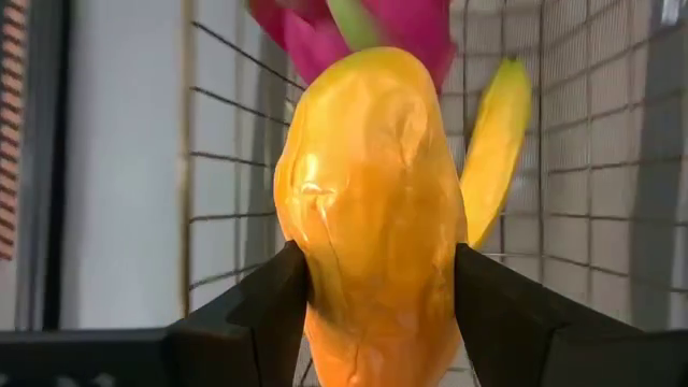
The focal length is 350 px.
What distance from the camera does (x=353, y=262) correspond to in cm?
8.6

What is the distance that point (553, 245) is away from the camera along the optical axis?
23.4 centimetres

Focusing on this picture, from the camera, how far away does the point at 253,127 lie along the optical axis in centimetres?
27.1

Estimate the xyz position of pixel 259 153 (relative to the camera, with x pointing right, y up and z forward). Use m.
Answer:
(-0.068, 0.034, 0.270)

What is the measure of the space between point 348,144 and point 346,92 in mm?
13

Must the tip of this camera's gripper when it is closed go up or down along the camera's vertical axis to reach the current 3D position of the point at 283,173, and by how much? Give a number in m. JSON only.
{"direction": "up", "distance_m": 0.025}

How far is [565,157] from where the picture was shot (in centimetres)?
23.2

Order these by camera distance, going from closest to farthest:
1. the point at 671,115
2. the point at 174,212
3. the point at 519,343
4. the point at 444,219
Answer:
1. the point at 519,343
2. the point at 444,219
3. the point at 671,115
4. the point at 174,212

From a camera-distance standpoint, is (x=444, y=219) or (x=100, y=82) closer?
(x=444, y=219)

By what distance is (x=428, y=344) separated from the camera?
0.095 metres

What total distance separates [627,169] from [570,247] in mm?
62

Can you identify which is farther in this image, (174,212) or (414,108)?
(174,212)

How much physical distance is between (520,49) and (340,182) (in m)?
0.217

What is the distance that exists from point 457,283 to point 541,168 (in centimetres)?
17.8

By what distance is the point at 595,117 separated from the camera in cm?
22.8

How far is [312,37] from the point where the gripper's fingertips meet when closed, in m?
0.111

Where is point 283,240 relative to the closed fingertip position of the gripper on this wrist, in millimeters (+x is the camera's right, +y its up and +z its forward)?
(-59, -14, 158)

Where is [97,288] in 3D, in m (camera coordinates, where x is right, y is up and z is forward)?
(-0.216, -0.079, 0.298)

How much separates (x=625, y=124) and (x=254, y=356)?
0.269 m

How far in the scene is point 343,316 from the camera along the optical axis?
9.0cm

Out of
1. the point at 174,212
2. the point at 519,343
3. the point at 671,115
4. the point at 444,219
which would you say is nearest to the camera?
the point at 519,343

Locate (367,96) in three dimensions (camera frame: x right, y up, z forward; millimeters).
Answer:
(5, 24, 85)

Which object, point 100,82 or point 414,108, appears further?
point 100,82

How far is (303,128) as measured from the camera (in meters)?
0.091

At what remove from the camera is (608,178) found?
0.227 metres

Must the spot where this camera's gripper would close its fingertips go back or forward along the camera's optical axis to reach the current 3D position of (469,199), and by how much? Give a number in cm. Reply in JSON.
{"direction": "forward", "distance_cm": 9.8}

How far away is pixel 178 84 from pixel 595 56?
306mm
